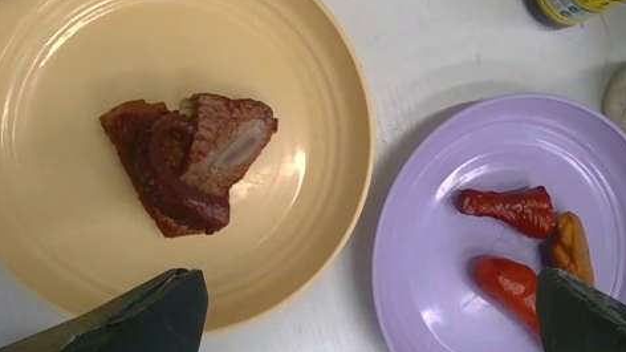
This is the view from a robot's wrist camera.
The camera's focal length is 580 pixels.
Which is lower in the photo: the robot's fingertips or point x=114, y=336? point x=114, y=336
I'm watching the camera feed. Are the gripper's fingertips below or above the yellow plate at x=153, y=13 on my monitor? below
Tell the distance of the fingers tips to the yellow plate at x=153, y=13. 0.216 m
